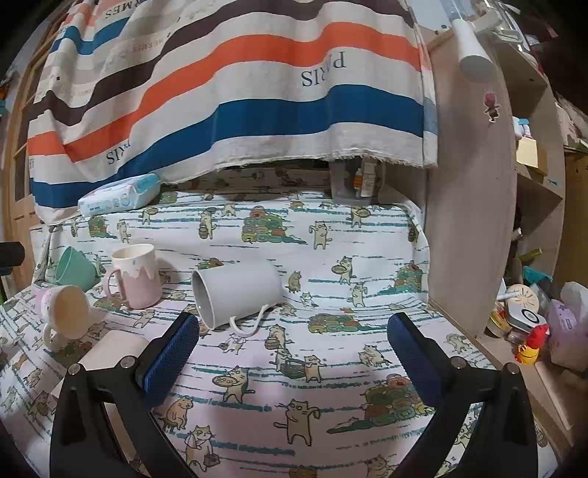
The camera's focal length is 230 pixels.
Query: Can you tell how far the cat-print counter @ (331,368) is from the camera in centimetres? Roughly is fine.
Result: 22 cm
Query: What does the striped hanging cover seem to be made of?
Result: Woven fabric
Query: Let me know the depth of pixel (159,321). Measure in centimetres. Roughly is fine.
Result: 28 cm
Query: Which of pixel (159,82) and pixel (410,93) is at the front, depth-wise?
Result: pixel (410,93)
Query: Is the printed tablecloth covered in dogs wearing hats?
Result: No, it's printed with cartoon cats.
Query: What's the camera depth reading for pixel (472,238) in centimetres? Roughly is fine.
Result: 26 cm
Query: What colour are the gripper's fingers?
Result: The gripper's fingers are mostly black.
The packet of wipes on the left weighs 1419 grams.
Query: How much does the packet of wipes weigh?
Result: The packet of wipes weighs 1419 grams.
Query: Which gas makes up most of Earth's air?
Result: Nitrogen
